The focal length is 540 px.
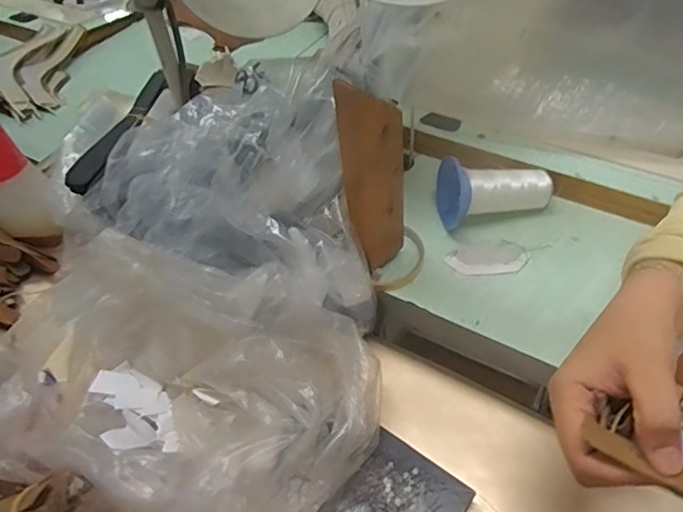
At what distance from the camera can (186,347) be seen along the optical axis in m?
0.452

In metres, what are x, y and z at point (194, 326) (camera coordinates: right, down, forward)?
(-0.117, 0.056, 0.436)

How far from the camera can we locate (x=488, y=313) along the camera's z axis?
1.571ft

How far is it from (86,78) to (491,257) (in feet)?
2.161

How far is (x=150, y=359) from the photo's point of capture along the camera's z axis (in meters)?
0.477

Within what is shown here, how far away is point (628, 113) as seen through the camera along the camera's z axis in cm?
52.3

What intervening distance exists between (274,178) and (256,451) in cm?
20.5

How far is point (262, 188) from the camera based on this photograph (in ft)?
1.404

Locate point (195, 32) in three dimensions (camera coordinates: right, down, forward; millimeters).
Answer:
(-222, -340, 834)

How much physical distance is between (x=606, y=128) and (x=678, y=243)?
0.220m

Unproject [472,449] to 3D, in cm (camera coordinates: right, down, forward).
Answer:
(10.8, 16.0, 43.5)

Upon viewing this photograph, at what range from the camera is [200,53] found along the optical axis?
858mm

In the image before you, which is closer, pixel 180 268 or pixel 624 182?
pixel 180 268

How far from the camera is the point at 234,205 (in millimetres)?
427

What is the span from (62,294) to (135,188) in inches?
4.60

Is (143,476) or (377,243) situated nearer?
(143,476)

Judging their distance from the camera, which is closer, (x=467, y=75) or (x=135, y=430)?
(x=135, y=430)

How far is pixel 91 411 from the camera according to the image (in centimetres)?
44.5

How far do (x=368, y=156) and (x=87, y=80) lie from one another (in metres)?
0.588

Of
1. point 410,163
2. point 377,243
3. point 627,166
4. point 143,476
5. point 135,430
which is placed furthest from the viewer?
point 410,163

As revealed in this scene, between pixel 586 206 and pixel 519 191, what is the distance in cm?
8.2

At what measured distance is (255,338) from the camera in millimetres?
414

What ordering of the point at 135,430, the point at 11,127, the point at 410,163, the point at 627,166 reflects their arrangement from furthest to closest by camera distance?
1. the point at 11,127
2. the point at 410,163
3. the point at 627,166
4. the point at 135,430
